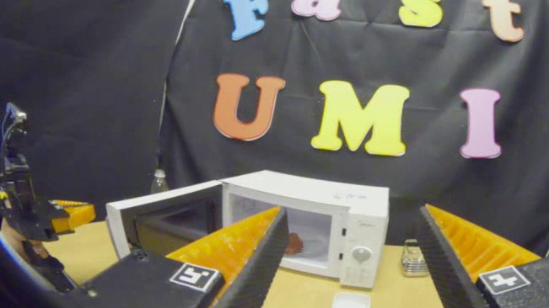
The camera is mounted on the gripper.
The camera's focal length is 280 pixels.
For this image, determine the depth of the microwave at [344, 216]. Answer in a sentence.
The z-distance from the camera to the microwave at [344, 216] is 22.4 inches.

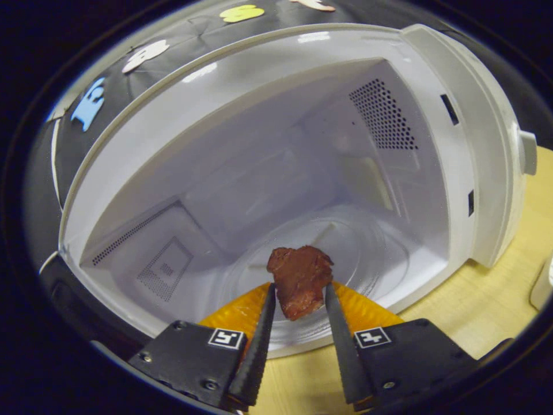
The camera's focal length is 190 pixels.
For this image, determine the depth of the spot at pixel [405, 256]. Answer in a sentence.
The z-distance from the camera to the spot at pixel [405, 256] is 5.6 inches.

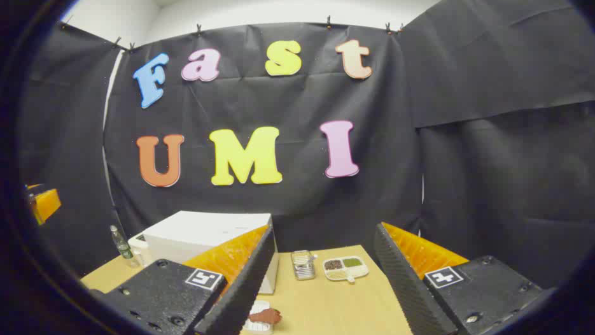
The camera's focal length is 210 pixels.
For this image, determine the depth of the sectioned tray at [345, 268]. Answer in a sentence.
The z-distance from the camera to the sectioned tray at [345, 268] is 27.6 inches.

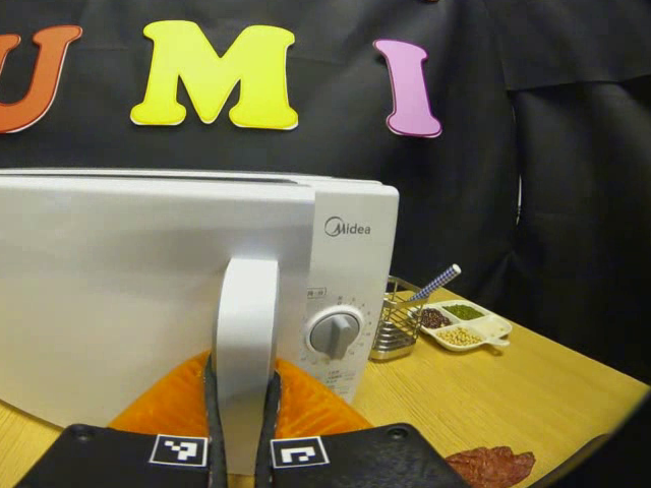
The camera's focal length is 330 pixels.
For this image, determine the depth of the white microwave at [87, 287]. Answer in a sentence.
The z-distance from the camera to the white microwave at [87, 287] is 4.5 inches.

